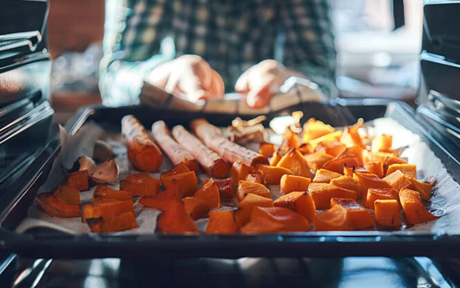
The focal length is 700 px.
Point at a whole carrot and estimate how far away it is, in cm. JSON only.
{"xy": [202, 153], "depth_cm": 85.0}
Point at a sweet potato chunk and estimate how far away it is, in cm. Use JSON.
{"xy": [282, 218], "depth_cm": 64.6}
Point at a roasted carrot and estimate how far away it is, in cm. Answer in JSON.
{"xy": [225, 144], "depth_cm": 86.7}
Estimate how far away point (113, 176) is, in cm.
79.5
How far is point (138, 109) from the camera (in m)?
1.004
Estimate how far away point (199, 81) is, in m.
1.070
